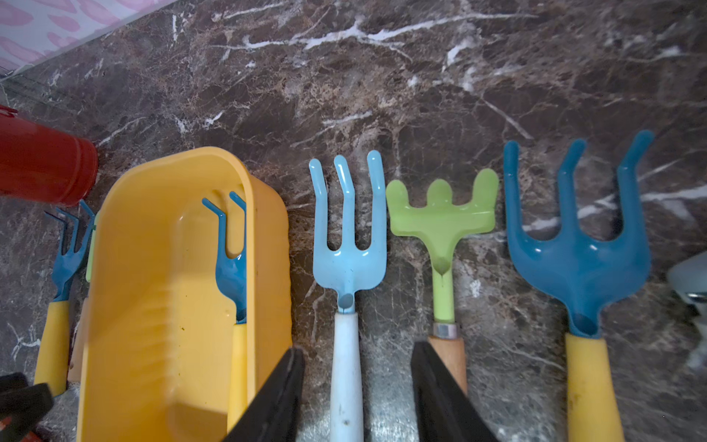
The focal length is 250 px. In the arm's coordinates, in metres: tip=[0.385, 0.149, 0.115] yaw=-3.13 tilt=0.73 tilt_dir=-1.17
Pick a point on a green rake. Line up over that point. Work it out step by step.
Green rake: pixel (442, 221)
Spot straight below the gripper: (394, 320)
Offset right in the image: about 0.038 m
Offset up in the image: about 0.068 m
Image right, in the arm's axes = (cos(yaw), sin(yaw)) = (cos(-3.13), sin(-3.13)) = (-1.000, -0.012)
Image up, in the arm's axes = (-sin(yaw), cos(yaw)) = (0.012, -1.000)
Move = offset right * image right + offset up * image up = 0.038 * (-1.000, -0.012) + 0.068 * (0.012, -1.000) = (-0.037, -0.068) m
Target = tip + move = (0.385, 0.149) + (-0.037, -0.068) = (0.348, 0.081) m
Distance to move = sqrt((-0.037)^2 + (-0.068)^2) = 0.077 m
Lined up to begin with (within 0.02 m)? 0.077 >= 0.02, so no
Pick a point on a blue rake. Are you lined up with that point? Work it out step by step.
Blue rake: pixel (577, 260)
Spot straight below the gripper: (394, 320)
Offset right in the image: about 0.115 m
Offset up in the image: about 0.041 m
Image right, in the arm's axes = (cos(yaw), sin(yaw)) = (cos(-3.13), sin(-3.13)) = (-1.000, -0.012)
Image up, in the arm's axes = (-sin(yaw), cos(yaw)) = (0.012, -1.000)
Move = offset right * image right + offset up * image up = 0.115 * (-1.000, -0.012) + 0.041 * (0.012, -1.000) = (-0.115, -0.042) m
Target = tip + move = (0.385, 0.149) + (-0.115, -0.042) = (0.270, 0.107) m
Distance to move = sqrt((-0.115)^2 + (-0.042)^2) = 0.122 m
Lined up (within 0.02 m)? 0.122 >= 0.02, so no
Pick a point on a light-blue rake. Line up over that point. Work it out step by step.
Light-blue rake: pixel (345, 244)
Spot straight below the gripper: (394, 320)
Offset right in the image: about -0.036 m
Offset up in the image: about 0.054 m
Image right, in the arm's axes = (cos(yaw), sin(yaw)) = (cos(-3.13), sin(-3.13)) = (-1.000, -0.012)
Image up, in the arm's axes = (-sin(yaw), cos(yaw)) = (0.012, -1.000)
Move = offset right * image right + offset up * image up = -0.036 * (-1.000, -0.012) + 0.054 * (0.012, -1.000) = (0.037, -0.054) m
Target = tip + move = (0.385, 0.149) + (0.037, -0.054) = (0.422, 0.095) m
Distance to move = sqrt(0.037^2 + (-0.054)^2) = 0.065 m
Lined up to begin with (within 0.02 m)? 0.065 >= 0.02, so no
